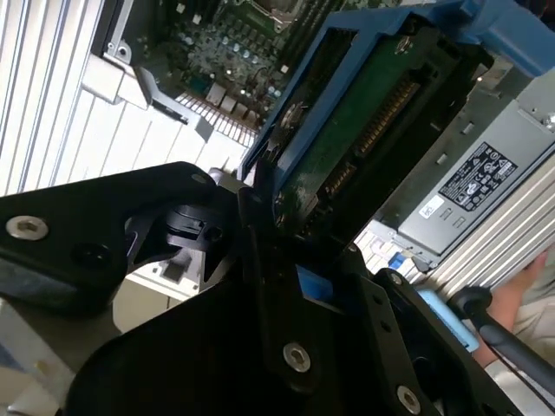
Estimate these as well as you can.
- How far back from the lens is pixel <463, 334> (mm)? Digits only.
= 643
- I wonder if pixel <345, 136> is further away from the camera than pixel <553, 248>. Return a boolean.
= False
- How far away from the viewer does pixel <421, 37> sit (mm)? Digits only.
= 95
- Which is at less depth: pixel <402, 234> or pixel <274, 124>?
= pixel <274, 124>
